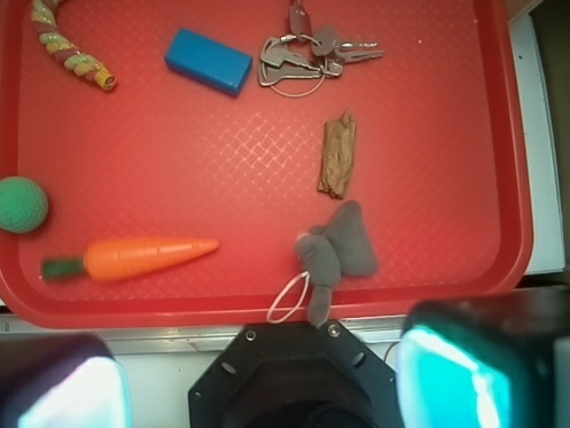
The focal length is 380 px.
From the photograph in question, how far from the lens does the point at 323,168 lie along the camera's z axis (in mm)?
287

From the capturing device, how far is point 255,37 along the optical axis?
29.5 centimetres

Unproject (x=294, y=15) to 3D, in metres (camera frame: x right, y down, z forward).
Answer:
(0.007, -0.155, 0.294)

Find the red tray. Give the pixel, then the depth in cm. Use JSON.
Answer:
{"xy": [491, 115], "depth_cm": 30.6}

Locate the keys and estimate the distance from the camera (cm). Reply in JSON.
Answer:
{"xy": [307, 52], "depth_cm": 29.7}

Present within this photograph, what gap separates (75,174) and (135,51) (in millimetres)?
107

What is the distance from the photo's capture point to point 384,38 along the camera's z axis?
30.4 centimetres

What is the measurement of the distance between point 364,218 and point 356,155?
49mm

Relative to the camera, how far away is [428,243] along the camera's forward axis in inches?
11.55

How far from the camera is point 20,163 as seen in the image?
274 millimetres

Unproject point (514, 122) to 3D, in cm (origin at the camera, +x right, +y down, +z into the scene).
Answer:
(17.8, -7.1, 29.4)

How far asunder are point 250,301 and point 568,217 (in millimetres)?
264

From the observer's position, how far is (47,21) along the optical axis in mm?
274

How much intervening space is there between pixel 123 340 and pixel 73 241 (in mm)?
83

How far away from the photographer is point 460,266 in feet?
0.964

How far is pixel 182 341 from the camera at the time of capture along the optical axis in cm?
27.2
